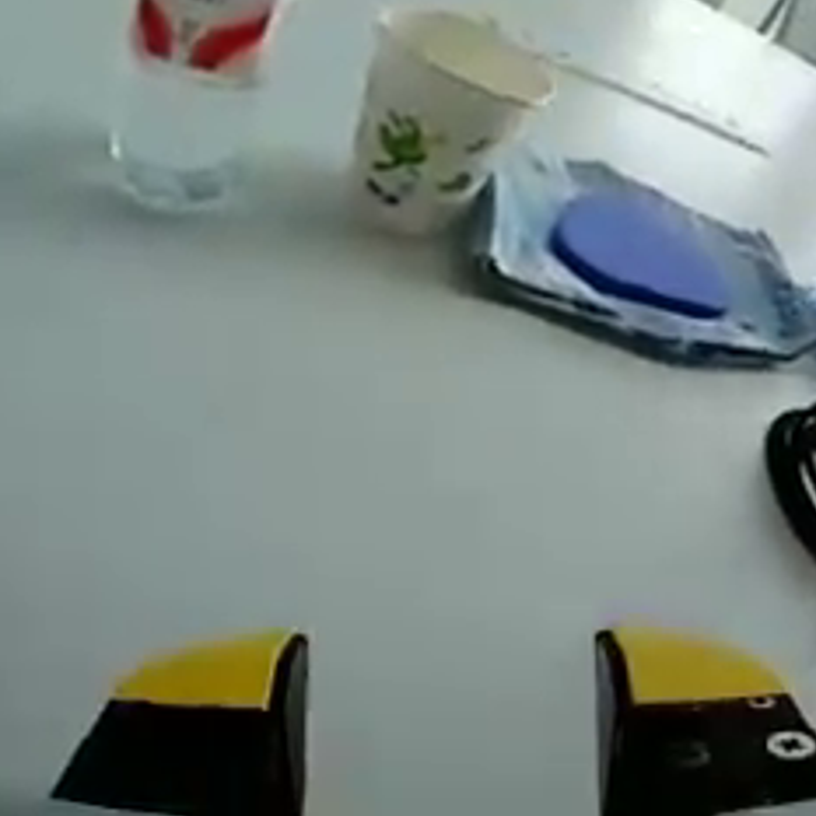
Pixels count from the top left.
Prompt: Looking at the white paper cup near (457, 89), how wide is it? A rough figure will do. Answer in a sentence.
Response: It's about 58 millimetres across.

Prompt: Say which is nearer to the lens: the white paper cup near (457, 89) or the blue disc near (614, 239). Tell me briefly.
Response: The white paper cup, it seems.

